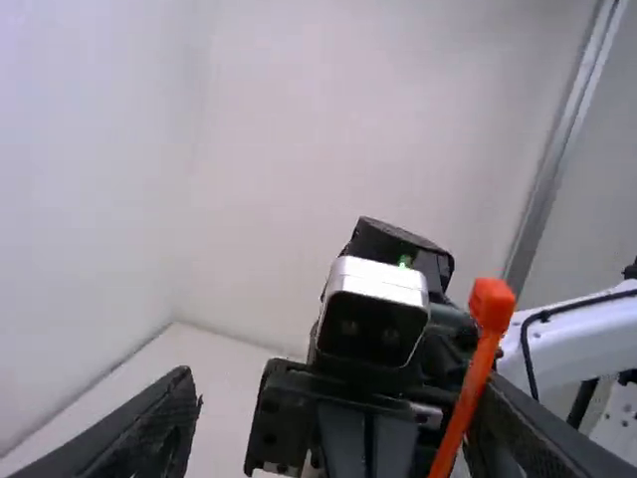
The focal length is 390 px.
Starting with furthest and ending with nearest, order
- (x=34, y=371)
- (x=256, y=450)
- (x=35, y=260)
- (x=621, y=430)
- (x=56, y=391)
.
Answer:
(x=56, y=391)
(x=34, y=371)
(x=35, y=260)
(x=621, y=430)
(x=256, y=450)

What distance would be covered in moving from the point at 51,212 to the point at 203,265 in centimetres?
46.0

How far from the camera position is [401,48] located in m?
0.85

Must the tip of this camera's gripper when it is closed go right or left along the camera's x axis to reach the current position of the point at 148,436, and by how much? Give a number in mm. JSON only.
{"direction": "left", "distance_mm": 33}

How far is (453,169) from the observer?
2.878 feet

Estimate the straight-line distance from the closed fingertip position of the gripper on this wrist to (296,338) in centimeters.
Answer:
94.3

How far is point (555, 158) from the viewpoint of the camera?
31.77 inches

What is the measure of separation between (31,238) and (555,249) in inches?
38.14

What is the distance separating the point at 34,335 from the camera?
0.58m

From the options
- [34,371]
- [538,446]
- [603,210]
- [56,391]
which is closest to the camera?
[538,446]

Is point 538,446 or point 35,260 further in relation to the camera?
point 35,260

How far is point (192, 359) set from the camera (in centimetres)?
89.8

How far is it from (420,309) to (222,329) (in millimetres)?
958

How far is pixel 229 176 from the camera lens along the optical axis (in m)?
0.95

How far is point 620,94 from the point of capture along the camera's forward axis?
77.4 cm

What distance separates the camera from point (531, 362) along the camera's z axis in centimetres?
29.8

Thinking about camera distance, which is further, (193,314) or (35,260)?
(193,314)

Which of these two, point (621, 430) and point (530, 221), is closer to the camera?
point (621, 430)

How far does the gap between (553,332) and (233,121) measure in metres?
0.82

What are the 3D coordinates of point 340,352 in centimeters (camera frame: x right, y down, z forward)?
(0.6, 4.8, 17.2)

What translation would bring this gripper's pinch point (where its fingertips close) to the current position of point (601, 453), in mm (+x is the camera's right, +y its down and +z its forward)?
(40, -4, -38)

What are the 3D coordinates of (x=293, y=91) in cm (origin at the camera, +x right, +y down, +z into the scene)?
(-7.9, -35.0, 89.6)

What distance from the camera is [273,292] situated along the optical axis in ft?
3.27

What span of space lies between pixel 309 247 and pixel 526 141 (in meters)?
0.55

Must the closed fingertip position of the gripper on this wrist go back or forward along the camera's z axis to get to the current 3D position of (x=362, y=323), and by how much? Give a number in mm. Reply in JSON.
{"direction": "forward", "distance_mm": 66}

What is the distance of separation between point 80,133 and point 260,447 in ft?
1.94

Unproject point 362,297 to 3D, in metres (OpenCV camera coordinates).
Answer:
(0.014, 0.021, 0.153)
